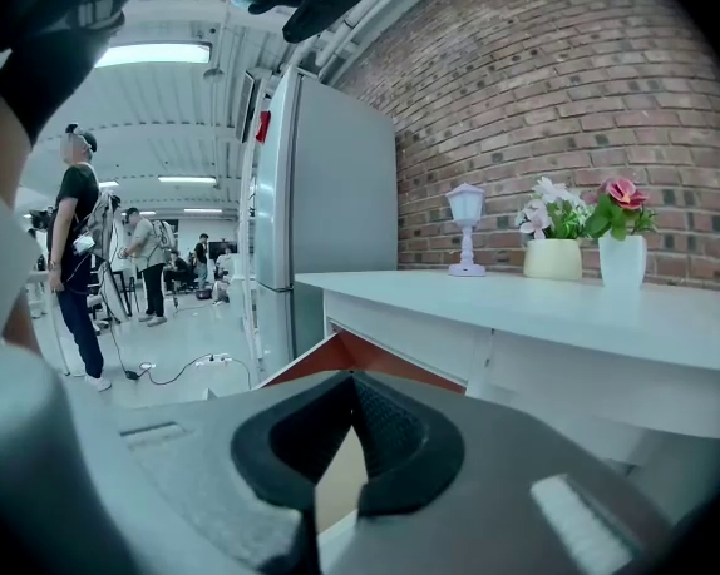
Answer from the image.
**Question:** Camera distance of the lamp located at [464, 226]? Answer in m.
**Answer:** The lamp located at [464, 226] sits about 0.331 m away.

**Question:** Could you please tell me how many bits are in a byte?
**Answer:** Eight bits

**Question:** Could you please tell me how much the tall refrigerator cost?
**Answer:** I'm sorry, but a photo can't show what the refrigerator cost.

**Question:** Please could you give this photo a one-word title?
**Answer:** Workspace

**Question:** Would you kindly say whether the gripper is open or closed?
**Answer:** It looks slightly open.

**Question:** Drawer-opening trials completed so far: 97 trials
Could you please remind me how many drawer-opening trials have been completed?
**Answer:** 97 trials

